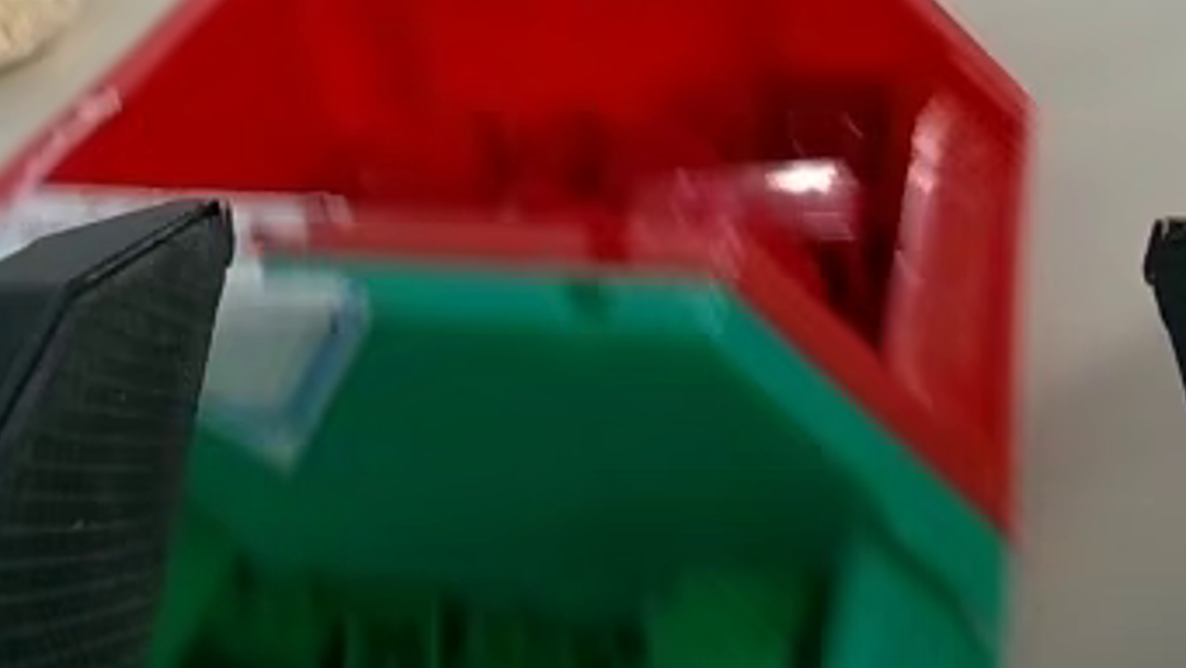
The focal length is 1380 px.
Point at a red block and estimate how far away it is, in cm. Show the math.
Pixel: (502, 88)
Edges: (182, 6), (1017, 246)
Apparent size = sqrt((1017 - 182)**2 + (246 - 6)**2) = 869 px
Actual size ~ 17.8 cm
Depth = focal length * actual size / apparent size = 1380 * 17.8 / 869 = 28.3 cm
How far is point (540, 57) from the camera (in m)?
0.304
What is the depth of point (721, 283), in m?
0.181
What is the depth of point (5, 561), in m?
0.064
